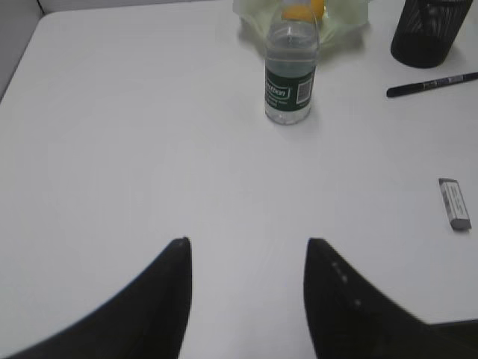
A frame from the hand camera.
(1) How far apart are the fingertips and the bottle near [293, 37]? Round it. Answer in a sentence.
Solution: From the end effector fingertips to the bottle near [293, 37] it is 31 centimeters.
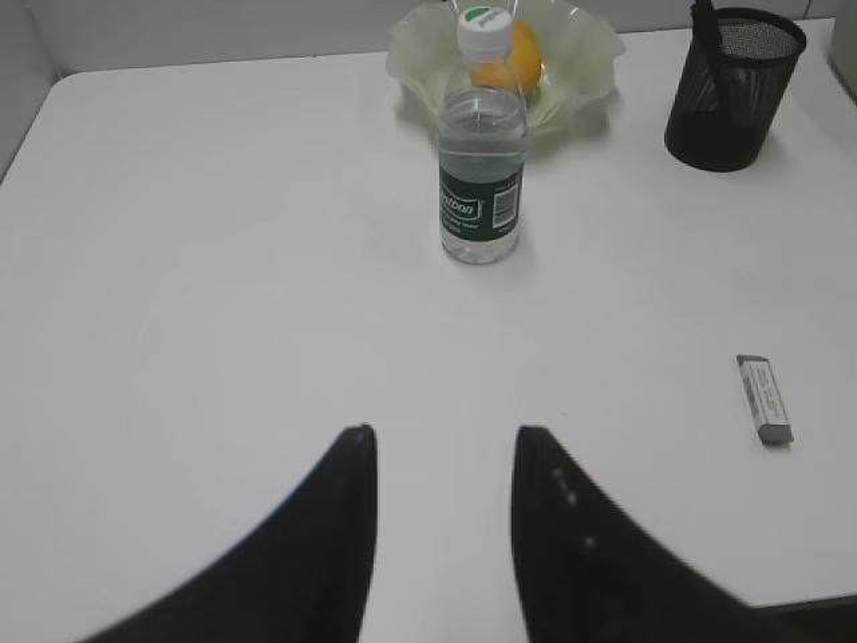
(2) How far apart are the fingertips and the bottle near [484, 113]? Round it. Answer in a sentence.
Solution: From the end effector fingertips to the bottle near [484, 113] it is 32 centimeters.
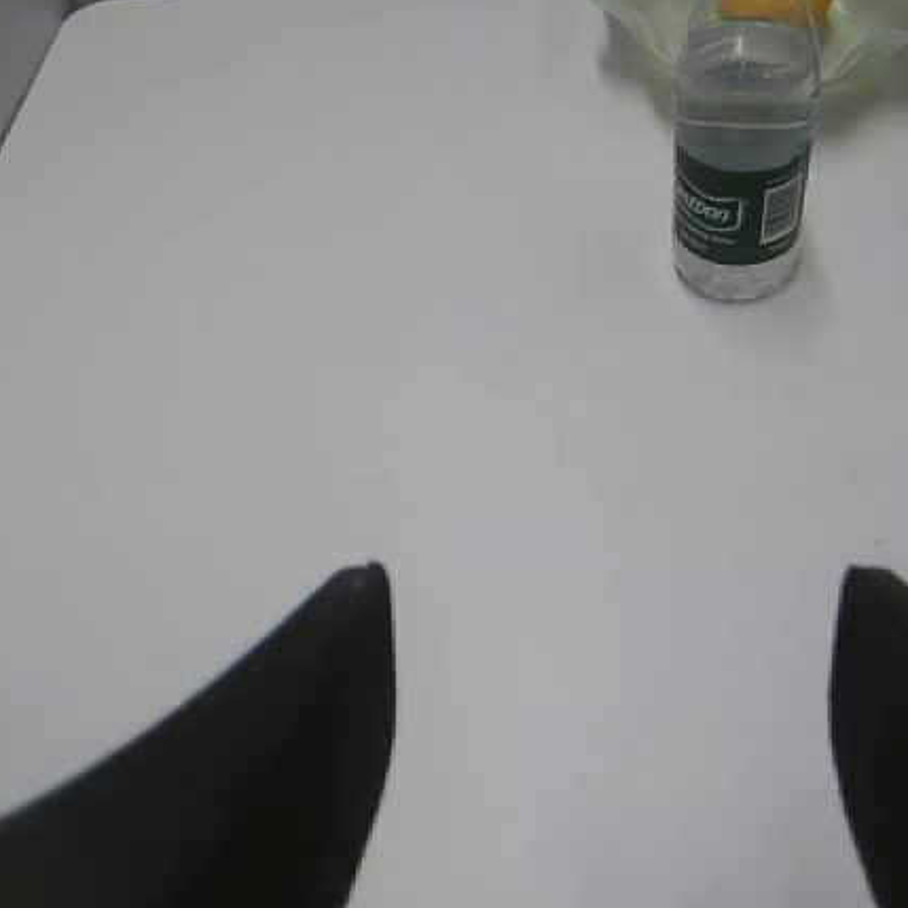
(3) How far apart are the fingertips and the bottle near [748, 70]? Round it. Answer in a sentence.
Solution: From the end effector fingertips to the bottle near [748, 70] it is 32 centimeters.
